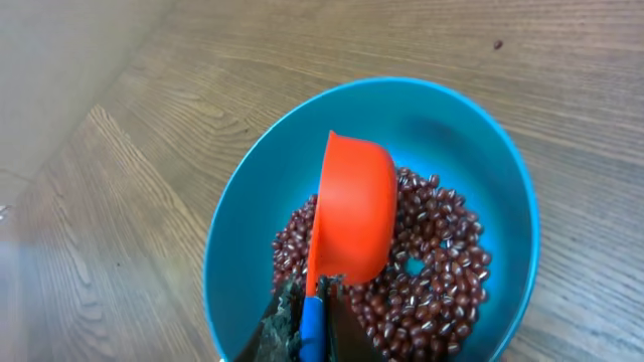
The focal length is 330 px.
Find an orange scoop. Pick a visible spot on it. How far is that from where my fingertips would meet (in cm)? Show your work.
Where the fingertips would meet: pixel (318, 299), depth ≈ 9.5 cm
Orange scoop: pixel (356, 194), depth ≈ 11.4 cm
Ahead = object depth − fingertip depth = 11.4 − 9.5 = 1.9 cm
Right of the fingertips ≈ 1.3 cm
Down from the fingertips ≈ -3.0 cm
Straight-line distance = √(ahead² + right² + down²) = √(1.9² + 1.3² + (-3.0)²) = 3.8 cm
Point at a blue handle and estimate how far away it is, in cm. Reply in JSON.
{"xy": [314, 320], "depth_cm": 7.1}
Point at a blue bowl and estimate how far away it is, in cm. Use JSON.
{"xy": [444, 139], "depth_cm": 18.1}
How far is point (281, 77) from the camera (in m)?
0.418
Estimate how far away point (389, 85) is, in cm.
17.9
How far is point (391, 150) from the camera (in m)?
0.217
